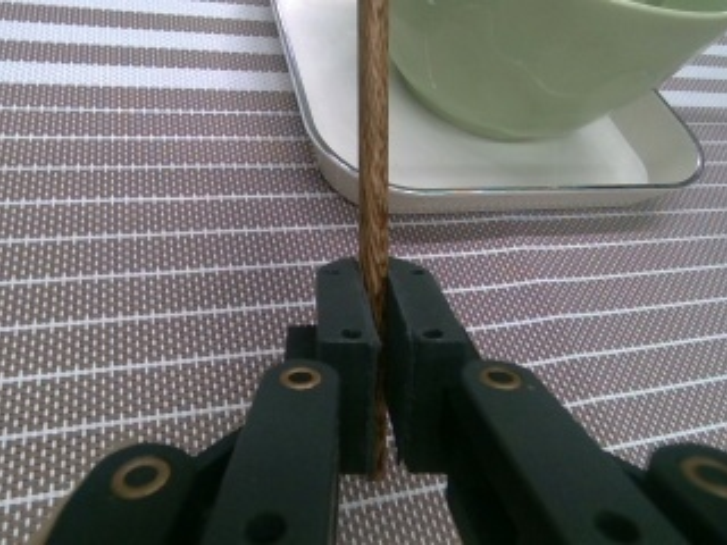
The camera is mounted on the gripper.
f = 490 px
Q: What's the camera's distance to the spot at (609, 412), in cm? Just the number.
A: 14.2
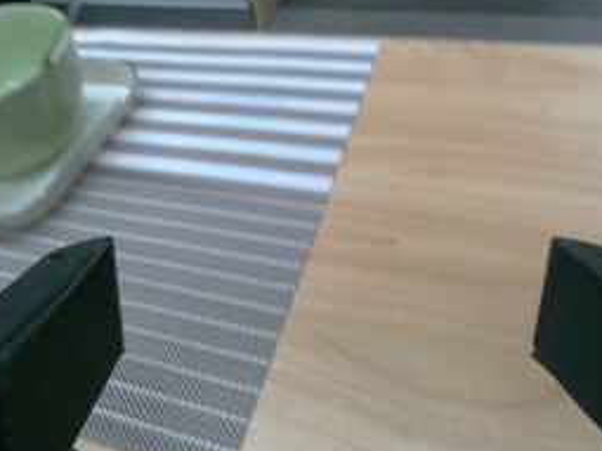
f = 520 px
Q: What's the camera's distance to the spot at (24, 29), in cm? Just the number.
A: 32.4
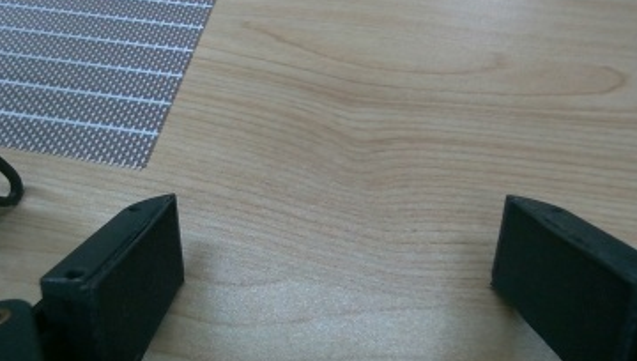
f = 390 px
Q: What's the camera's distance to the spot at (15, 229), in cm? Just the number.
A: 10.3
